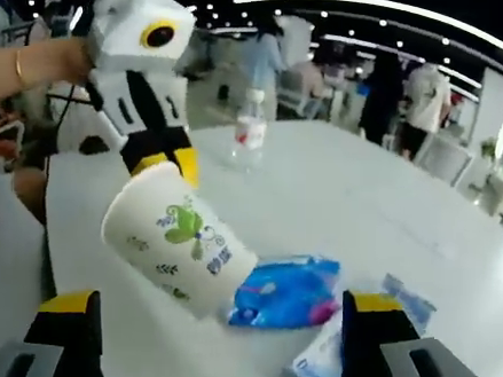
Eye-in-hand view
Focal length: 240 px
What's the range from the camera to the blue tissue pack near (287,292) in inches? Number only.
9.2

Tell me the width of the cup near (159,227) in the real world. (Unit: inches) Number only.
2.1

distance from the blue tissue pack near (287,292) to the cup near (159,227) in inches? Number only.
7.0

